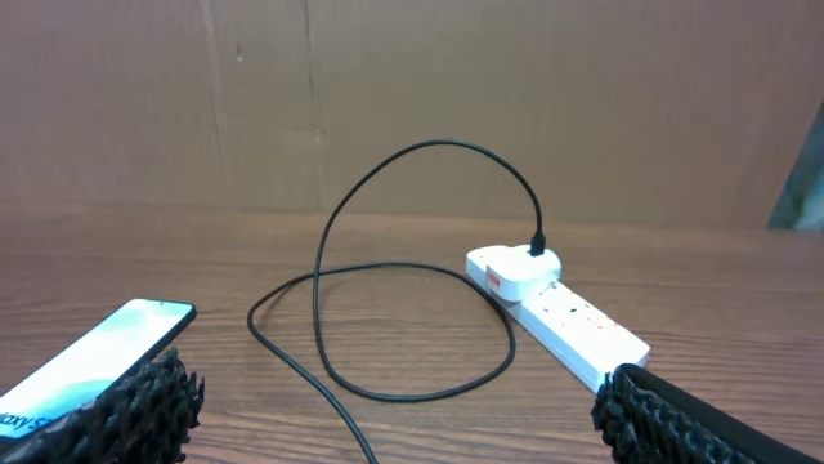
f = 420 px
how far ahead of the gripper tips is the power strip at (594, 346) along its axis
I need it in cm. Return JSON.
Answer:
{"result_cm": 19.7}
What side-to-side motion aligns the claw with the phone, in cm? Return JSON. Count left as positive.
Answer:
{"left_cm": 24.9}
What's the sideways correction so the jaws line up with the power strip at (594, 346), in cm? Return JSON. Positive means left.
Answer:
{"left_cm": -14.9}
